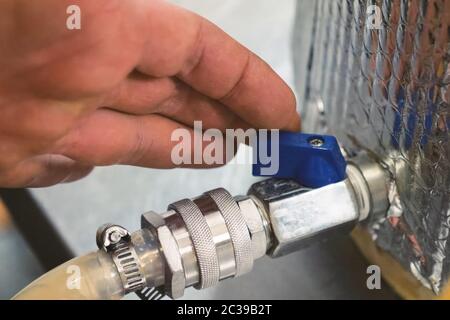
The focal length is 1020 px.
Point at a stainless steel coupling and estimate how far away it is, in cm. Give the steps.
Position in the image: (208, 239)
Edges: (162, 254), (265, 221)
Size in the image = √((265 − 162)² + (254 − 221)²) = 108 px
Physical size ≈ 3.7 cm
Depth = focal length × physical size ÷ size in the image = 1020 × 3.7 ÷ 108 = 34.9 cm
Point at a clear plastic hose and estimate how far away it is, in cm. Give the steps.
Position in the image: (77, 280)
Edges: (13, 297), (118, 274)
Size in the image = √((118 − 13)² + (297 − 274)²) = 107 px
Physical size ≈ 3.5 cm
Depth = focal length × physical size ÷ size in the image = 1020 × 3.5 ÷ 107 = 33.4 cm
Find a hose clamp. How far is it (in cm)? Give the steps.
Position in the image: (122, 255)
Edges: (106, 224), (139, 289)
Size in the image = √((139 − 106)² + (289 − 224)²) = 73 px
Physical size ≈ 2.4 cm
Depth = focal length × physical size ÷ size in the image = 1020 × 2.4 ÷ 73 = 33.5 cm
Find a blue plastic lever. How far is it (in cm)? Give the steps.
Position in the image: (304, 159)
Edges: (254, 152), (346, 164)
Size in the image = √((346 − 254)² + (164 − 152)²) = 93 px
Physical size ≈ 3.3 cm
Depth = focal length × physical size ÷ size in the image = 1020 × 3.3 ÷ 93 = 36.2 cm
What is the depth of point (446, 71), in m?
0.324
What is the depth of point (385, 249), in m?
0.395
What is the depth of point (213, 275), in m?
0.349
